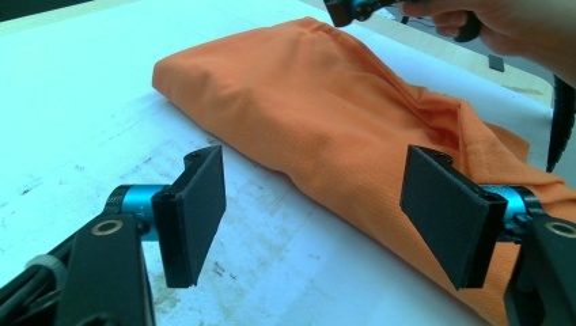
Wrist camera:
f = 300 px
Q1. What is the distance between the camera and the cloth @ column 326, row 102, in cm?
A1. approx. 23.9 cm

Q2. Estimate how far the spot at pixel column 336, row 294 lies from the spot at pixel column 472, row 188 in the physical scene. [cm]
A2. approx. 12.2 cm

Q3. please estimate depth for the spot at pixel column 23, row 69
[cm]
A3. approx. 27.1 cm

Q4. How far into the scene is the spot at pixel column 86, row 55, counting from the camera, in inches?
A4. approx. 11.7 in

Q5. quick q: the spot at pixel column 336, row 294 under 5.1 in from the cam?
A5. no

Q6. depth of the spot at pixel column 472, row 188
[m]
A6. approx. 0.078 m

